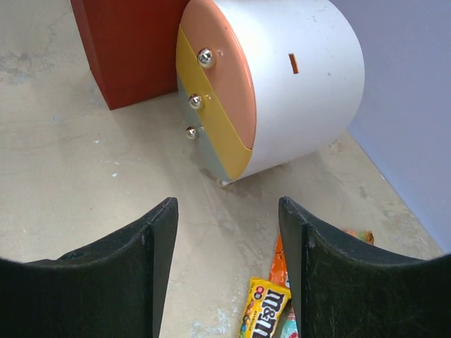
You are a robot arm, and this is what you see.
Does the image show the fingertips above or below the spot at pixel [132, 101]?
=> below
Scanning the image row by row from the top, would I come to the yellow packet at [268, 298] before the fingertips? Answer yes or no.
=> no
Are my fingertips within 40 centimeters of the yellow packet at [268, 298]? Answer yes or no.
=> yes
